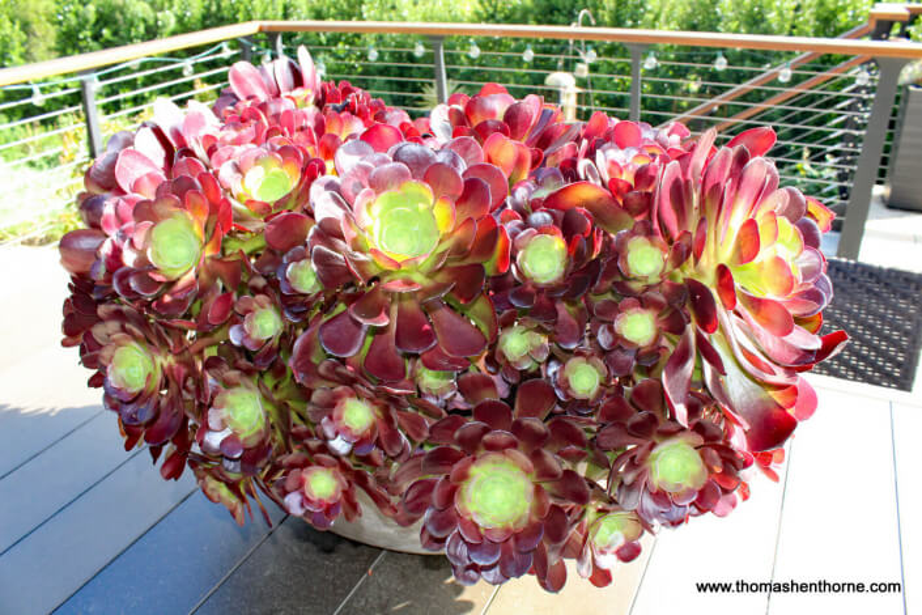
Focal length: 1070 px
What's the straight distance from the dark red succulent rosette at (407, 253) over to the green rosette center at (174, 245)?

0.29 metres

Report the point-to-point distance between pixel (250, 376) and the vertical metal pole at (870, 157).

3.46 metres

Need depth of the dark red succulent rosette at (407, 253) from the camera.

1.24 metres

